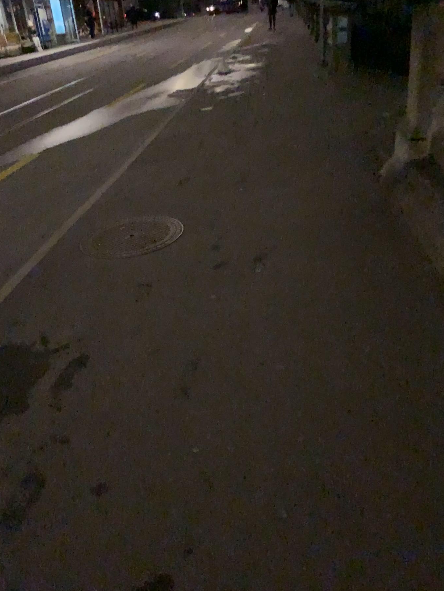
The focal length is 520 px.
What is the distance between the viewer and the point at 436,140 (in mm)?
3255

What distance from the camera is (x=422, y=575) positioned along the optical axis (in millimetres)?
1357

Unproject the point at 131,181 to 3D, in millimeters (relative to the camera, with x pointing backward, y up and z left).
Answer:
(-4863, 1061, 847)

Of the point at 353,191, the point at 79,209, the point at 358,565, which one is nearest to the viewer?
the point at 358,565

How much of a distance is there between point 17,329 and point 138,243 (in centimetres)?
110

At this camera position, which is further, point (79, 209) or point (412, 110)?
point (79, 209)

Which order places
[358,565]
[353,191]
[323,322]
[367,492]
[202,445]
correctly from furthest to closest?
[353,191], [323,322], [202,445], [367,492], [358,565]

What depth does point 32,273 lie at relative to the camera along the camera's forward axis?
3367 millimetres

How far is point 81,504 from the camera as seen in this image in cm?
169

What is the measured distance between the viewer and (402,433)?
178 centimetres

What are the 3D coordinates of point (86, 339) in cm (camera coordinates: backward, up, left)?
(-256, -22, 66)

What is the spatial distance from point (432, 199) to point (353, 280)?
24.9 inches

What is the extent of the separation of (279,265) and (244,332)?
699mm

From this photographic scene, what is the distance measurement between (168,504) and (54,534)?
350 millimetres

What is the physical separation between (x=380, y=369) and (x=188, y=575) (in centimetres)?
109

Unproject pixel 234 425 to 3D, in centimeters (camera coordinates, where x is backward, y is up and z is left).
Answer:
(-193, -48, -5)

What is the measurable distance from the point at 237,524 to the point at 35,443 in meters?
0.86

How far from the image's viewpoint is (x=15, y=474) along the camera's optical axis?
184cm

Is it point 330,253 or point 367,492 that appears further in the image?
point 330,253

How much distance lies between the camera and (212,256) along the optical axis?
3.24m

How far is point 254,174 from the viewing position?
180 inches

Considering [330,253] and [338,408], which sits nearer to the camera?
[338,408]

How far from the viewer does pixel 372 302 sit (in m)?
2.55
